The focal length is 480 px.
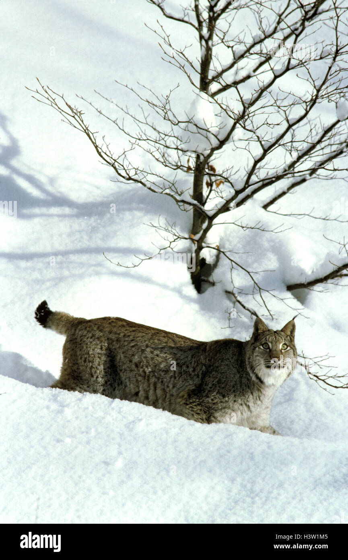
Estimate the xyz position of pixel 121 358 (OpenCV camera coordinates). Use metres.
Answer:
(-0.49, 0.74, 4.47)

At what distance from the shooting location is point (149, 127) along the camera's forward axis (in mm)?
8023

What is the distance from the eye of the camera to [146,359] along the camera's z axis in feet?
14.6

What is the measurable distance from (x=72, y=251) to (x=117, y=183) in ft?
4.79

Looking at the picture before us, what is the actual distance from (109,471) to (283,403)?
2.57 metres

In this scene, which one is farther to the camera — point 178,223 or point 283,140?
point 283,140

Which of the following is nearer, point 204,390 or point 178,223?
point 204,390

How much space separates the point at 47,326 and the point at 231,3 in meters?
4.39

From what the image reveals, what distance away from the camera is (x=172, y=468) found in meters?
3.23

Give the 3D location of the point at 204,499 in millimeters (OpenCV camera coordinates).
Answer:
(189, 1373, 2992)

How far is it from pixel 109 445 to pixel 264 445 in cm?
116

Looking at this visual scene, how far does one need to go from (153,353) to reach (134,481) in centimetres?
154

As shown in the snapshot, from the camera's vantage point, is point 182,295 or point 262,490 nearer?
point 262,490

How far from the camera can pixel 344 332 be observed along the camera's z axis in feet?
20.2

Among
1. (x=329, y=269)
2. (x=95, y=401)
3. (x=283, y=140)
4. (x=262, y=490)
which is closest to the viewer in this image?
(x=262, y=490)

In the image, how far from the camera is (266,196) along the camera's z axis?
7.58 metres

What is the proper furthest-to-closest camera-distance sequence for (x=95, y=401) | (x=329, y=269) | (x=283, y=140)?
(x=283, y=140)
(x=329, y=269)
(x=95, y=401)

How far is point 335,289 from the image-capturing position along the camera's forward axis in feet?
21.6

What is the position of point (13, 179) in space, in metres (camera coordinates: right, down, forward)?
(-2.34, -1.47, 6.99)

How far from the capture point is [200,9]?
636cm

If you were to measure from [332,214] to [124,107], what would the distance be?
3837 millimetres

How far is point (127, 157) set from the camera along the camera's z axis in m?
7.46

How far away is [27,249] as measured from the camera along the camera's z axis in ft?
20.6
